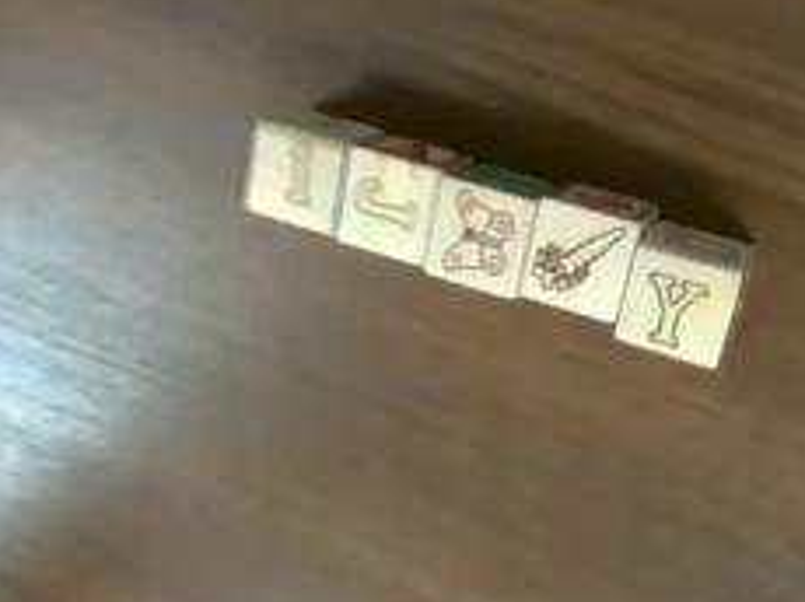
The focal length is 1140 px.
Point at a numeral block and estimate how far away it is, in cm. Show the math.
Position in the image: (299, 148)
Opposite edges: (293, 222), (320, 117)
Apparent size = sqrt((320 - 293)^2 + (222 - 117)^2) = 108 px
Real size ≈ 3.3 cm
Distance = focal length * real size / apparent size = 1140 * 3.3 / 108 = 34.8 cm
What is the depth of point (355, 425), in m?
0.397
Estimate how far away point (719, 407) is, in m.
0.350
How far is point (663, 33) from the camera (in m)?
0.326
